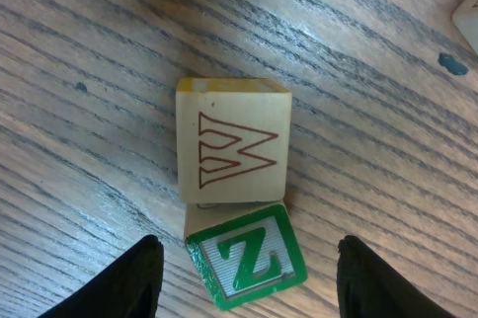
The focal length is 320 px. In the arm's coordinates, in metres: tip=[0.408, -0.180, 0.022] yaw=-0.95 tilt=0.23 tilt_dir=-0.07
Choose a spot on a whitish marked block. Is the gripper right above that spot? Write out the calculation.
Whitish marked block: pixel (241, 242)
Where the gripper would land: (242, 254)
Offset right in the image: about 0.000 m
Offset up in the image: about 0.006 m
Image right, in the arm's axes = (cos(yaw), sin(yaw)) = (cos(-0.95), sin(-0.95)) = (0.582, -0.813)
Image up, in the arm's axes = (-sin(yaw), cos(yaw)) = (0.813, 0.582)
Move = offset right * image right + offset up * image up = 0.000 * (0.582, -0.813) + 0.006 * (0.813, 0.582) = (0.005, 0.003) m
Goal = tip + move = (0.408, -0.180) + (0.005, 0.003) = (0.413, -0.177) m
Distance to move = sqrt(0.005^2 + 0.003^2) = 0.006 m
Lined up (within 0.02 m)? 0.006 < 0.02, so yes
